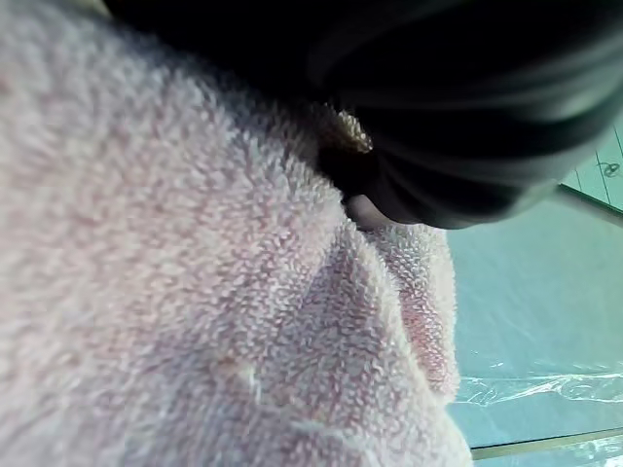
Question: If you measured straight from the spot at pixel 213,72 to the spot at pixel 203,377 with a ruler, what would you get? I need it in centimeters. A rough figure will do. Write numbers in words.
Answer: seven centimetres

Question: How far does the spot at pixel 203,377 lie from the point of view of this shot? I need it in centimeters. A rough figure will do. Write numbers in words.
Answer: seven centimetres

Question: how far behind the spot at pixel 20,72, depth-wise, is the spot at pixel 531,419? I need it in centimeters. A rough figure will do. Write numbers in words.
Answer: sixteen centimetres

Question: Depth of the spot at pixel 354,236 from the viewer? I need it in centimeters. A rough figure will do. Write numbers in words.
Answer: eight centimetres

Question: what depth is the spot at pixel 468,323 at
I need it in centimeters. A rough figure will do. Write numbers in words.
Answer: twenty centimetres

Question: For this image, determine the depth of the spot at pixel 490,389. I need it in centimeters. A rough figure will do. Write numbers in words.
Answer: nineteen centimetres

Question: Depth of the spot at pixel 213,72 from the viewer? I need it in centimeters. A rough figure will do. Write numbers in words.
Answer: seven centimetres

